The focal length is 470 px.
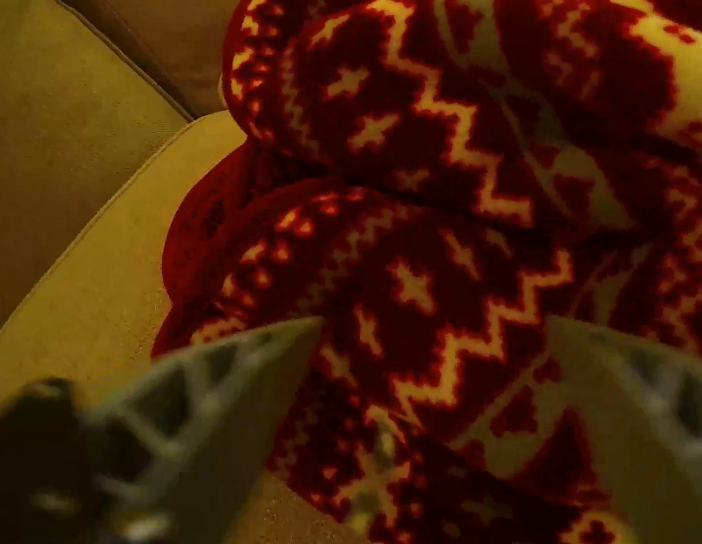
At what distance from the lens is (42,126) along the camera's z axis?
13.75 inches

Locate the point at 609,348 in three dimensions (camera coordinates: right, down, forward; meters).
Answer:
(0.052, 0.017, 0.090)

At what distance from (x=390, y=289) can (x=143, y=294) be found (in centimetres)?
18.6

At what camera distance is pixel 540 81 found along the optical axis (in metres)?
0.096

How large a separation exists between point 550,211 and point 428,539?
9.4 centimetres

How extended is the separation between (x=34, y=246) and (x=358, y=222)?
316 millimetres

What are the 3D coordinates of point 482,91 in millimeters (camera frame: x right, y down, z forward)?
(31, -43, 105)

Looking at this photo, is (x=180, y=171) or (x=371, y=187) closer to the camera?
(x=371, y=187)

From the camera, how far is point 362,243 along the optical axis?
0.123 m

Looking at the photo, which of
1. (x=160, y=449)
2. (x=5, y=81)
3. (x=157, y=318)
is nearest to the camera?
(x=160, y=449)

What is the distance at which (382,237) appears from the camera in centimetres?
12.2

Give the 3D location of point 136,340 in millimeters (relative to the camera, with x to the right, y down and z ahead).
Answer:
(-106, 35, 243)

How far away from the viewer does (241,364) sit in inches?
3.83

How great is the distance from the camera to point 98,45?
0.409 m

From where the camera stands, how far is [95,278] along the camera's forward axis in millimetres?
291

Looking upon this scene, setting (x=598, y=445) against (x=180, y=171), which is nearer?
(x=598, y=445)

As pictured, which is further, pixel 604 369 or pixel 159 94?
pixel 159 94

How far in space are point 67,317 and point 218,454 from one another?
0.240m

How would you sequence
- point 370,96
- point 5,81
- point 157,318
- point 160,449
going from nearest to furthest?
point 160,449 → point 370,96 → point 157,318 → point 5,81

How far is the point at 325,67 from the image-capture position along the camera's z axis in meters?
0.122

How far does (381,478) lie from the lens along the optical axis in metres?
0.136

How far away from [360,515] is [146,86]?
43.2cm

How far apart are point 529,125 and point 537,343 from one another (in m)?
0.052
